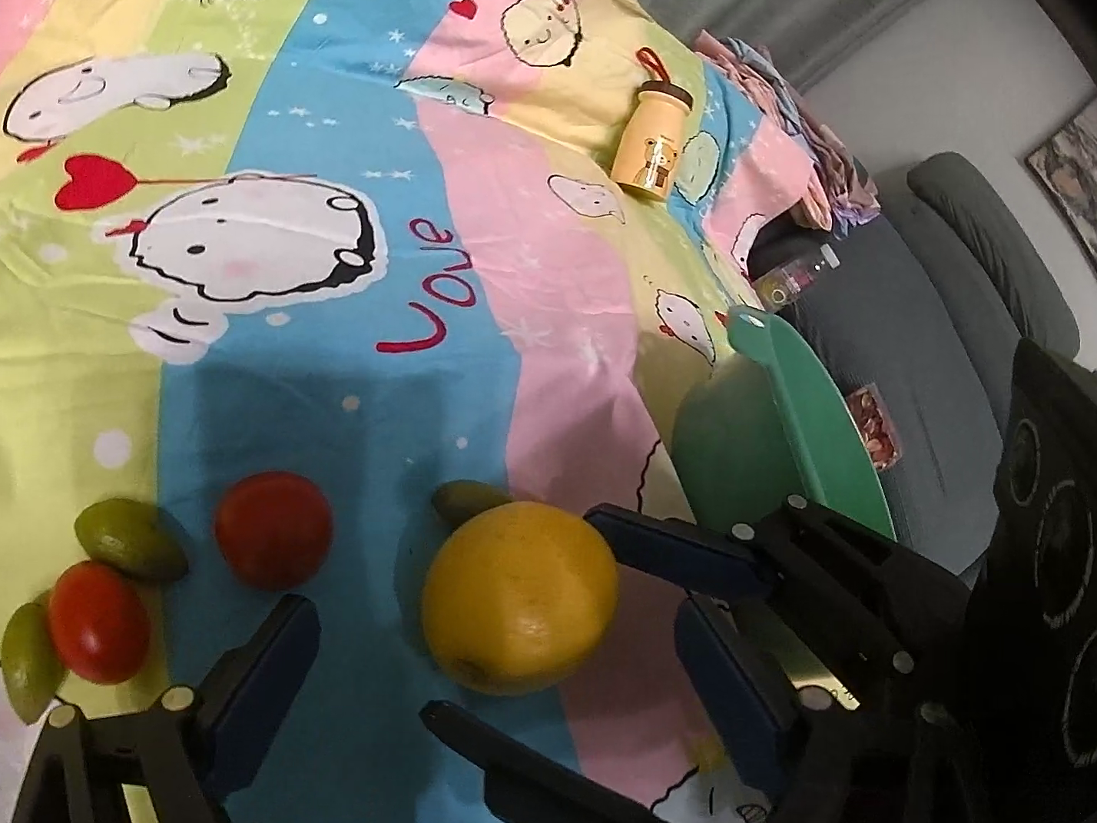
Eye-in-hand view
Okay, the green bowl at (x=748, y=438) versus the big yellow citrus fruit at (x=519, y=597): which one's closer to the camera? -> big yellow citrus fruit
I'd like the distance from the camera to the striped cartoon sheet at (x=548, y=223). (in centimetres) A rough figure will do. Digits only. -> 28
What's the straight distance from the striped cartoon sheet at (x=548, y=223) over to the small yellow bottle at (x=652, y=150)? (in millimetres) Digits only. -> 237
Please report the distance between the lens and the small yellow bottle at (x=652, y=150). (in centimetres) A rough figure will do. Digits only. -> 39
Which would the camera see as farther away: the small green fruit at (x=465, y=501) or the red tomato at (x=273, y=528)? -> small green fruit
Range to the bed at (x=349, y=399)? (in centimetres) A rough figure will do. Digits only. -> 13
